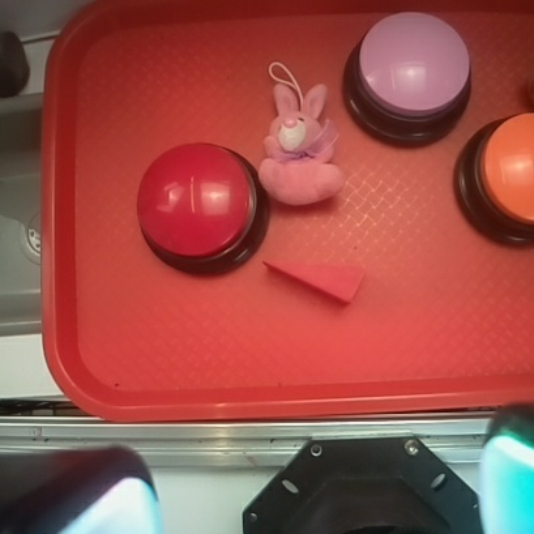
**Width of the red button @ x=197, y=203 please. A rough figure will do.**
8 centimetres.

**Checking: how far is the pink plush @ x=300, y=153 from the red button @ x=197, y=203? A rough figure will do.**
7 centimetres.

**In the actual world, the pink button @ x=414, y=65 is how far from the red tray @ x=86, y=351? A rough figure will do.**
29 centimetres.

